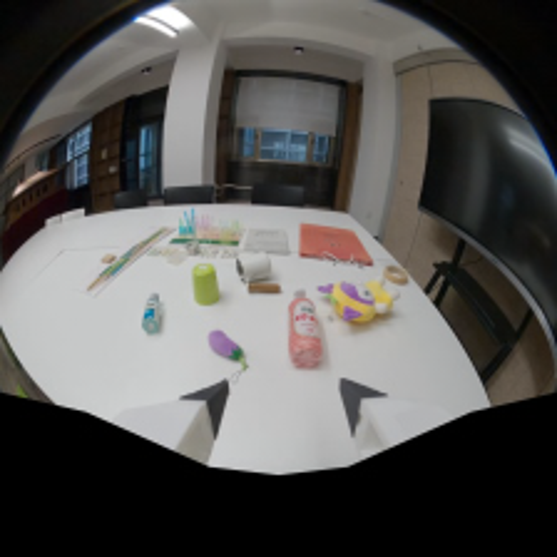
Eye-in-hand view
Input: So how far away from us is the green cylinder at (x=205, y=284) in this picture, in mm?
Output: 512 millimeters, roughly.
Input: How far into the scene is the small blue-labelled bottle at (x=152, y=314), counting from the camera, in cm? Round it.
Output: Roughly 44 centimeters from the viewpoint.
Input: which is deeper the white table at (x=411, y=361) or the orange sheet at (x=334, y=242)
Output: The orange sheet is more distant.
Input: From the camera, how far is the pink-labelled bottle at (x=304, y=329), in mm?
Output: Roughly 406 millimeters from the viewpoint.
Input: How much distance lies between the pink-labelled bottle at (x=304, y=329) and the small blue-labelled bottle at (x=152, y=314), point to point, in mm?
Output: 341 millimeters or so.
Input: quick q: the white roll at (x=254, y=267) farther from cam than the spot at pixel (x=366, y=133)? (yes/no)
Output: no
